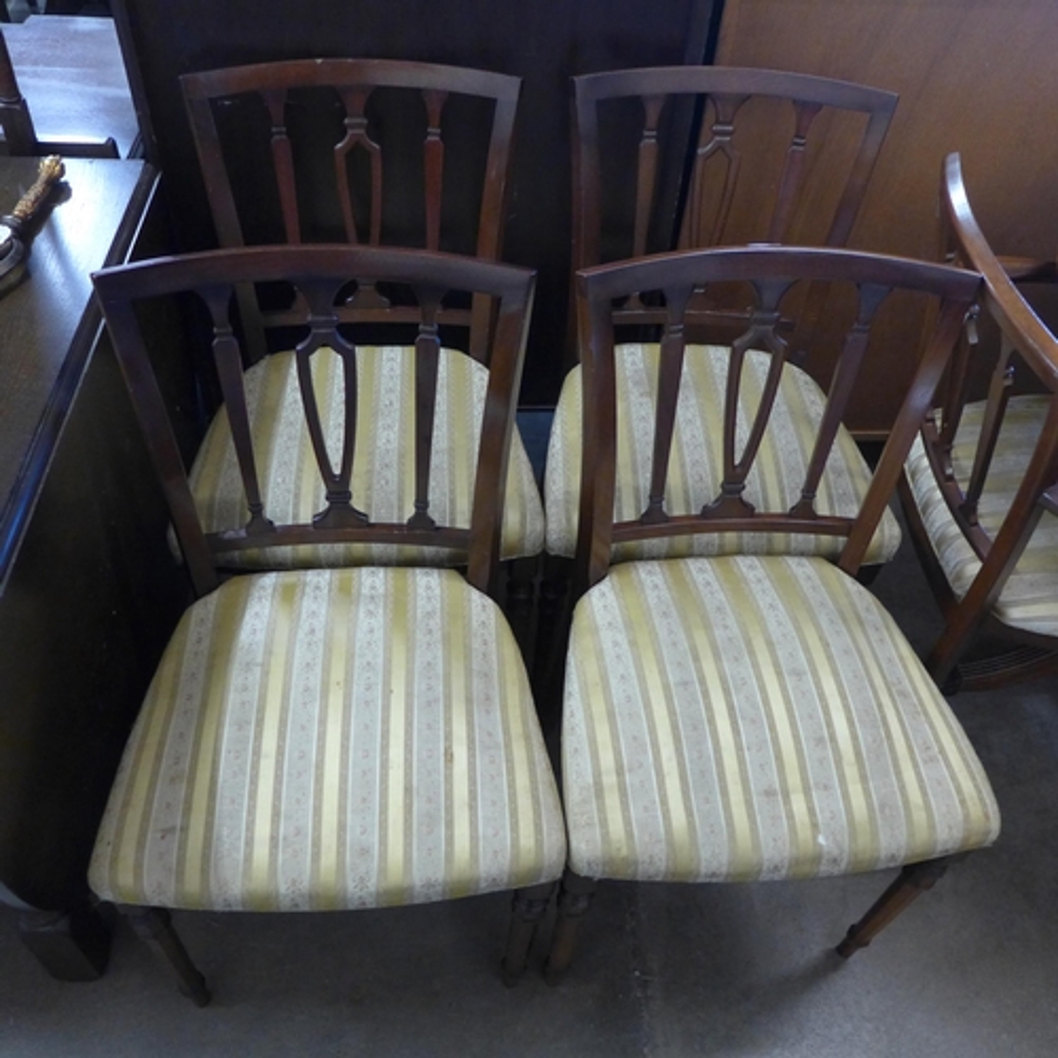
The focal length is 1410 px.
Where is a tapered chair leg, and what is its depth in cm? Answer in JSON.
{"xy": [894, 902], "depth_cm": 168.0}
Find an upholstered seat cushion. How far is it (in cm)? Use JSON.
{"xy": [331, 754], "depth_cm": 150.6}
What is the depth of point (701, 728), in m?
1.556
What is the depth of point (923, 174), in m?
2.031
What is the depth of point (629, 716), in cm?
156.5
